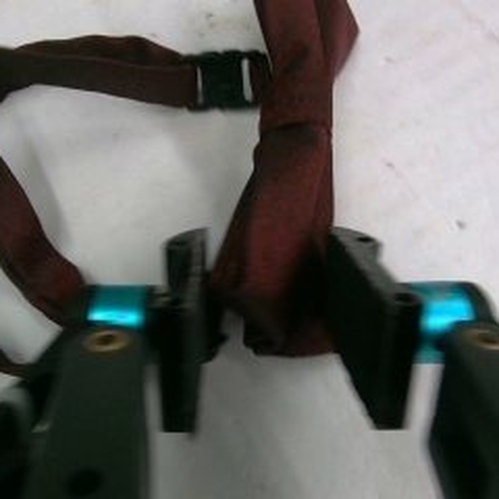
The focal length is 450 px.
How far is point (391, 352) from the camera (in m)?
0.071
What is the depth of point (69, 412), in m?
0.053
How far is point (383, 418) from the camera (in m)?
0.075
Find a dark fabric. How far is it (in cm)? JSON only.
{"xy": [265, 281], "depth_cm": 8.7}
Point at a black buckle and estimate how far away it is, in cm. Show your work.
Pixel: (221, 77)
Edge pixels: (225, 53), (229, 107)
Apparent size = √((229 - 225)² + (107 - 53)²) = 54 px
Physical size ≈ 1.6 cm
Depth = focal length · physical size / apparent size = 450 · 1.6 / 54 = 13.3 cm
